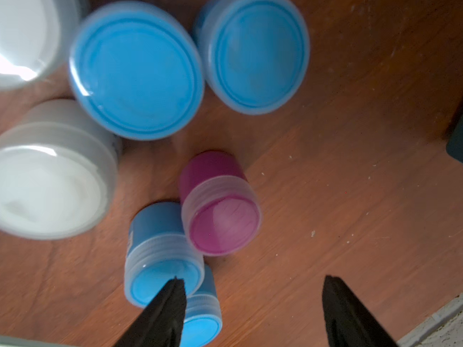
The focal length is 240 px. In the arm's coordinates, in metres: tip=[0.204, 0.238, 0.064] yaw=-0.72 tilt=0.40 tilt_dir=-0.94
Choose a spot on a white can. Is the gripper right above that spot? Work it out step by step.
White can: at (37, 176)
Going straight down, the gripper lands at: (242, 251)
Gap right in the image ≈ -0.059 m
Gap up in the image ≈ 0.052 m
Image right, in the arm's axes = (cos(yaw), sin(yaw)) = (cos(-0.72), sin(-0.72)) = (0.752, -0.659)
Image up, in the arm's axes = (-sin(yaw), cos(yaw)) = (0.659, 0.752)
Move = gap right × image right + gap up × image up = -0.059 × (0.752, -0.659) + 0.052 × (0.659, 0.752) = (-0.010, 0.078) m
New position = tip + move = (0.204, 0.238) + (-0.010, 0.078) = (0.194, 0.316) m
Length of the move = √((-0.010)² + 0.078²) = 0.079 m
Lined up (within 0.02 m)? 0.079 ≥ 0.02, so no
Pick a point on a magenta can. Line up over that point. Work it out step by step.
Magenta can: at (221, 213)
Going straight down, the gripper lands at: (242, 251)
Gap right in the image ≈ -0.008 m
Gap up in the image ≈ 0.022 m
Image right, in the arm's axes = (cos(yaw), sin(yaw)) = (cos(-0.72), sin(-0.72)) = (0.752, -0.659)
Image up, in the arm's axes = (-sin(yaw), cos(yaw)) = (0.659, 0.752)
Move = gap right × image right + gap up × image up = -0.008 × (0.752, -0.659) + 0.022 × (0.659, 0.752) = (0.008, 0.022) m
New position = tip + move = (0.204, 0.238) + (0.008, 0.022) = (0.212, 0.260) m
Length of the move = √(0.008² + 0.022²) = 0.023 m
Already lined up (within 0.02 m)? 0.023 ≥ 0.02, so no
